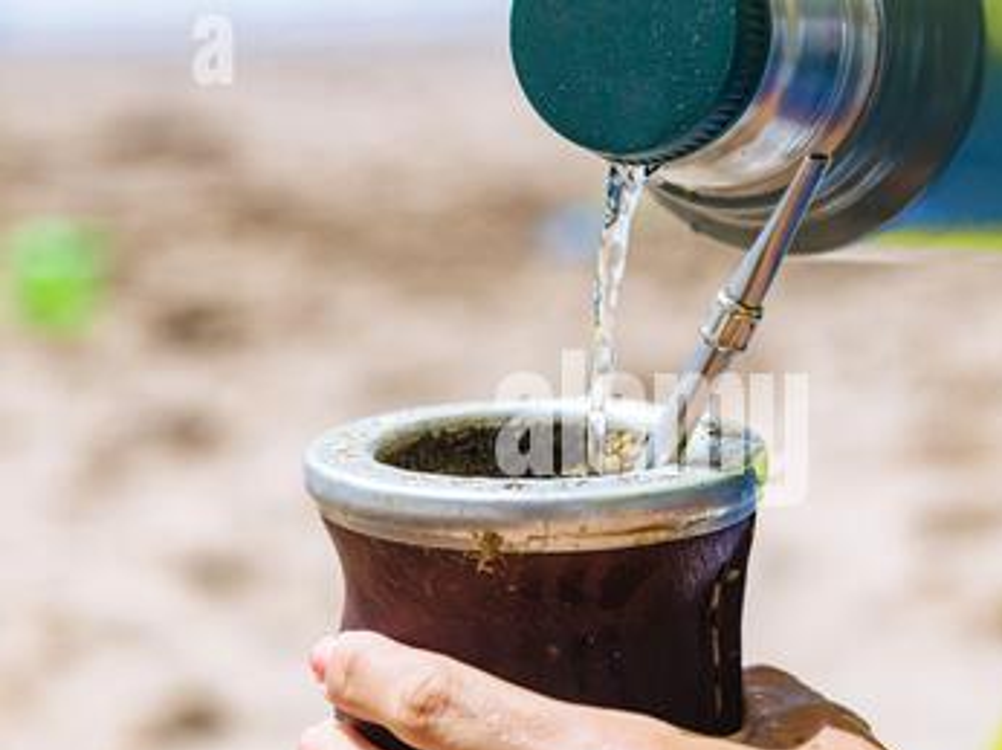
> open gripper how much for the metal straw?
Roughly 0.9 cm
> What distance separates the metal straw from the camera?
Roughly 57.1 cm
